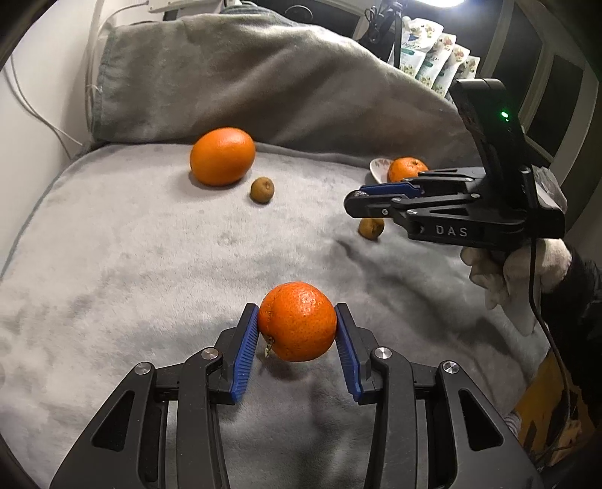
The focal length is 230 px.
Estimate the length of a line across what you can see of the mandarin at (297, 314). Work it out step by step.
Actual span ~ 3.9 cm
Edges: (297, 281), (297, 362)
Apparent span = 362 - 281 = 81 px
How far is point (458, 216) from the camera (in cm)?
10.9
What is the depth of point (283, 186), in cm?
26.6
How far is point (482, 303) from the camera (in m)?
0.22
